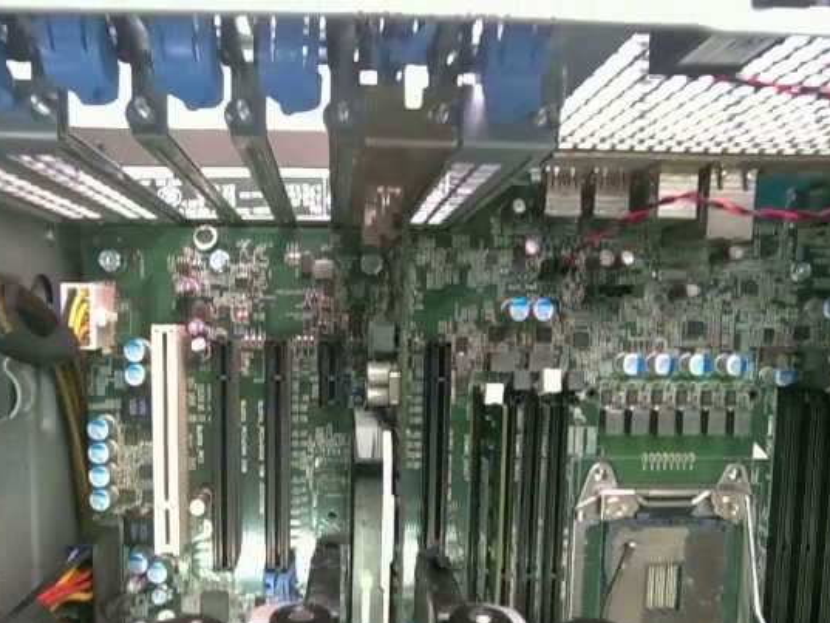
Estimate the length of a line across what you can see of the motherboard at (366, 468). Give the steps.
Actual span ≈ 27.2 cm
Edge pixels: (94, 491), (775, 434)
Span in pixels = √((775 − 94)² + (491 − 434)²) = 683 px
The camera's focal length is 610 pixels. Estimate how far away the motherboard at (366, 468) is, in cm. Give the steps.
Depth = focal length × actual span ÷ span in pixels = 610 × 27.2 ÷ 683 = 24.3 cm
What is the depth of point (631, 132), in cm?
17.6
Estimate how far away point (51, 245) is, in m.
0.22
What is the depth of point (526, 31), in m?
0.10
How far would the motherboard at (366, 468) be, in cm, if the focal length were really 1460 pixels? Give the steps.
Depth = focal length × actual span ÷ span in pixels = 1460 × 27.2 ÷ 683 = 58.1 cm
